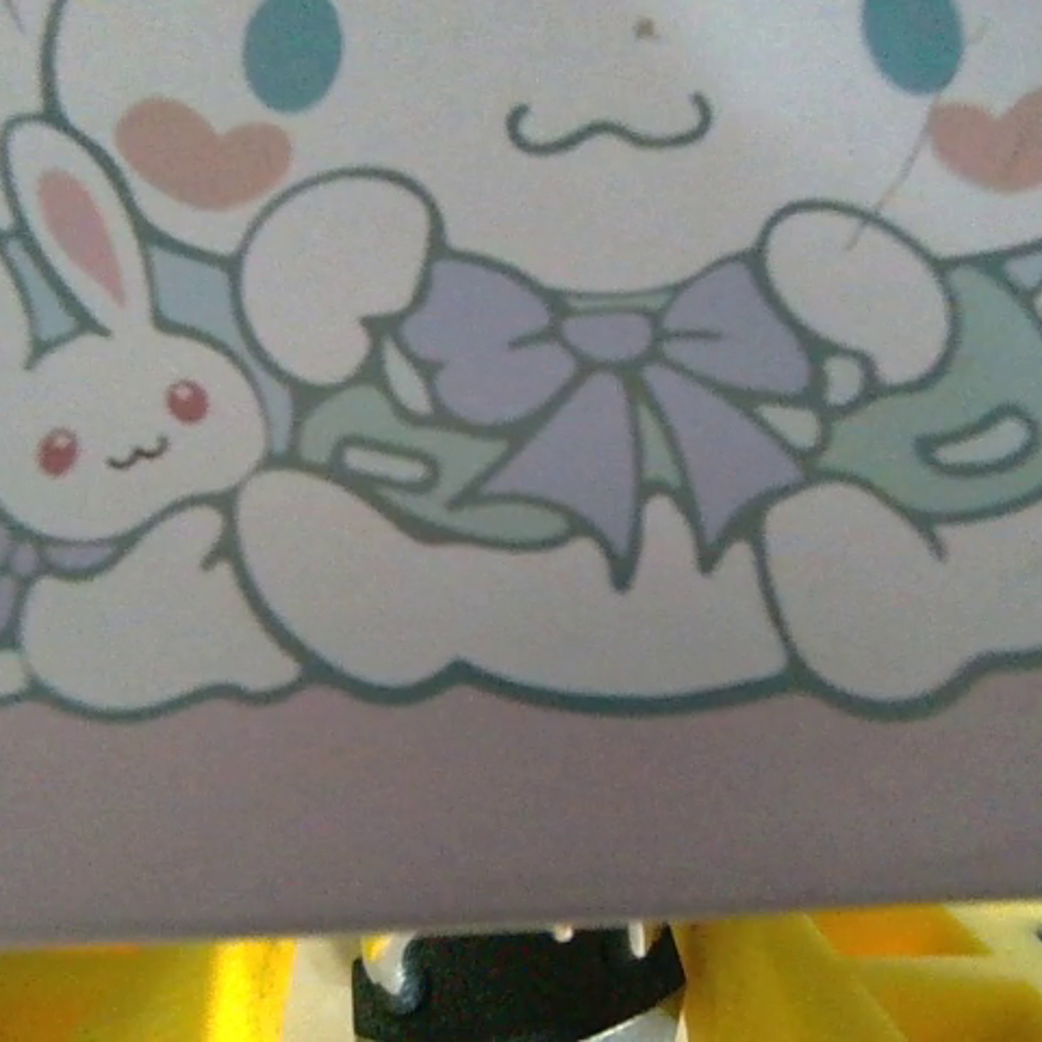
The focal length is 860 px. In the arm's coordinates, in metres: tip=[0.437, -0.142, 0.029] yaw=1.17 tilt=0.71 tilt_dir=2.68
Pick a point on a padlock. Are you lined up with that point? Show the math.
Padlock: at (515, 997)
Spot straight below the gripper: (485, 839)
Offset right in the picture: about 0.003 m
Offset up in the picture: about -0.014 m
Picture right, in the arm's axes = (cos(yaw), sin(yaw)) = (cos(1.17), sin(1.17)) = (0.390, 0.921)
Picture up, in the arm's axes = (-sin(yaw), cos(yaw)) = (-0.921, 0.390)
Move = offset right * picture right + offset up * picture up = 0.003 * (0.390, 0.921) + (-0.014) * (-0.921, 0.390) = (0.014, -0.003) m
Goal = tip + move = (0.437, -0.142) + (0.014, -0.003) = (0.451, -0.145) m
Distance to move = sqrt(0.014^2 + (-0.003)^2) = 0.014 m
Lined up (within 0.02 m)? 0.014 < 0.02, so yes
